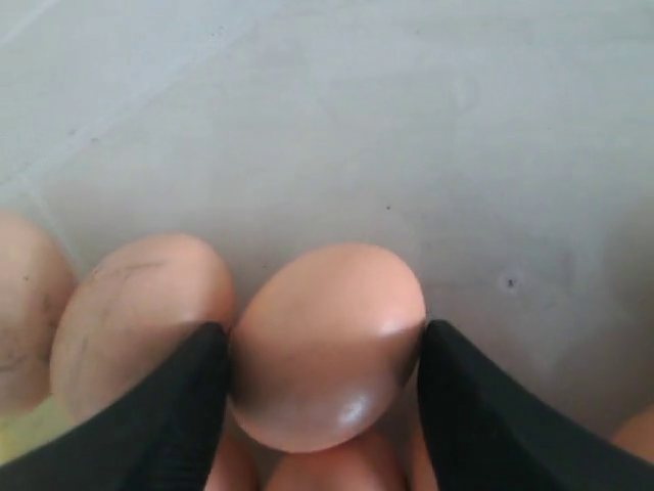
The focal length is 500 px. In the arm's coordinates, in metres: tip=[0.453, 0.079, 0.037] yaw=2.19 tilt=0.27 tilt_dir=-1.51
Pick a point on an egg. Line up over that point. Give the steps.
Egg: at (328, 349)
Spot straight below the gripper: (323, 358)
Error right in the picture ≈ 0.003 m
Error up in the picture ≈ 0.010 m
Picture right, in the arm's axes = (cos(yaw), sin(yaw)) = (cos(2.19), sin(2.19)) = (-0.580, 0.814)
Picture up, in the arm's axes = (-sin(yaw), cos(yaw)) = (-0.814, -0.580)
Move = error right × picture right + error up × picture up = 0.003 × (-0.580, 0.814) + 0.010 × (-0.814, -0.580) = (-0.010, -0.003) m
Goal = tip + move = (0.453, 0.079) + (-0.010, -0.003) = (0.443, 0.076) m
Distance to move = √((-0.010)² + (-0.003)²) = 0.010 m
Lined up already (within 0.02 m)? 0.010 < 0.02, so yes
